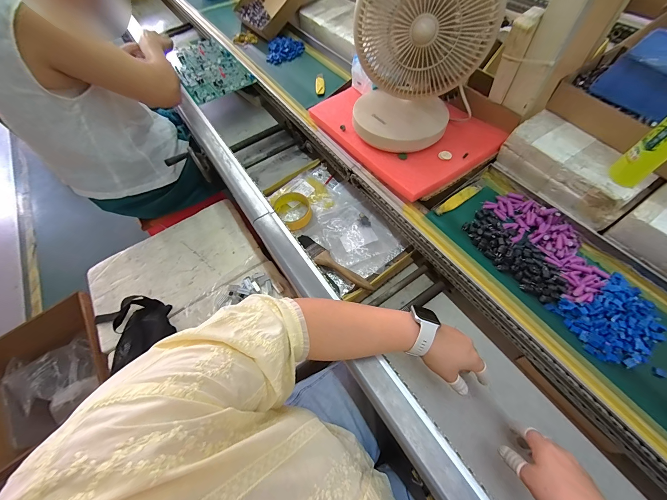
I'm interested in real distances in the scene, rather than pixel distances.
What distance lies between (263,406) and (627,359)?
47.1 cm

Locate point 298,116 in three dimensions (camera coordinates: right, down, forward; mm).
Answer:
(-88, -338, 712)

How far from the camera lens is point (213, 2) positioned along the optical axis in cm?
115.4

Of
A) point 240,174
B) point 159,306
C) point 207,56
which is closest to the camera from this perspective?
point 240,174

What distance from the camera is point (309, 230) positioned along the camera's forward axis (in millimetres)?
637

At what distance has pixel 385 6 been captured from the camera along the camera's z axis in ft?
1.322

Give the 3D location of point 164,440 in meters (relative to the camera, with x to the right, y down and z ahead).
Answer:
(-0.110, 0.123, 0.182)

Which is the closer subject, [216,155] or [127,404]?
[127,404]

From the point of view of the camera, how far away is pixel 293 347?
1.177 ft

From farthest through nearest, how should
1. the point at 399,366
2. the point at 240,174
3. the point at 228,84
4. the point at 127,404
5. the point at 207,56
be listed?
the point at 207,56 → the point at 228,84 → the point at 240,174 → the point at 399,366 → the point at 127,404

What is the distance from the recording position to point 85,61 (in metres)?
0.608

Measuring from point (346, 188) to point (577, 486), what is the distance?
0.605 metres

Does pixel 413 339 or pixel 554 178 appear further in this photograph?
pixel 554 178

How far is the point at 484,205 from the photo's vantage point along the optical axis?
0.520 meters

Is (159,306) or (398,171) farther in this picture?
(159,306)

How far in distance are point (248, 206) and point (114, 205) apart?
19.85 inches

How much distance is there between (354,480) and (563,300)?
38.3 cm

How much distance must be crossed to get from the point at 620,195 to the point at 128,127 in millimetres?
1072

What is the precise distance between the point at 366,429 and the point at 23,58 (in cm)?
98.8

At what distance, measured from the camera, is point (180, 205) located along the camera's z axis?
2.972 ft

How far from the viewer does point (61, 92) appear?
0.615 metres

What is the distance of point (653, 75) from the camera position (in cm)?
42.1

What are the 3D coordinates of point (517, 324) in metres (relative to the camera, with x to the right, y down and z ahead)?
(0.274, 0.111, 0.418)
